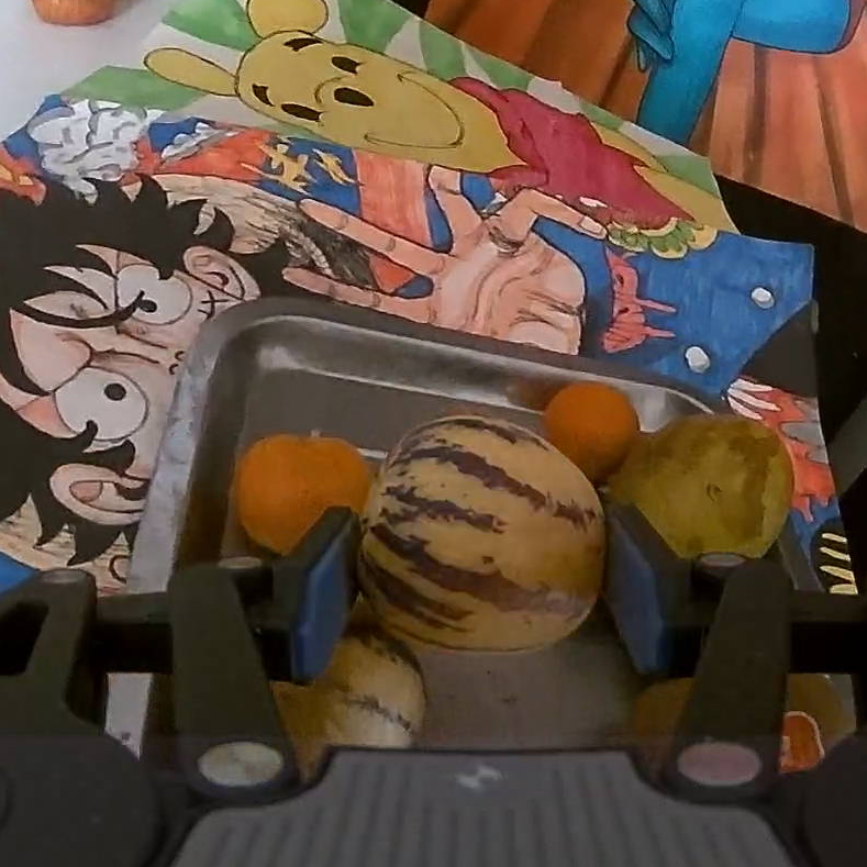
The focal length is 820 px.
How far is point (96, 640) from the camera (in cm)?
8.3
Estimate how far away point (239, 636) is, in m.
0.08
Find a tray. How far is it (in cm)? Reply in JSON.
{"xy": [275, 367], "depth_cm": 26.2}
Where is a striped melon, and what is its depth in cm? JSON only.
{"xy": [482, 546], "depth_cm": 12.6}
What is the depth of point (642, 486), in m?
0.23
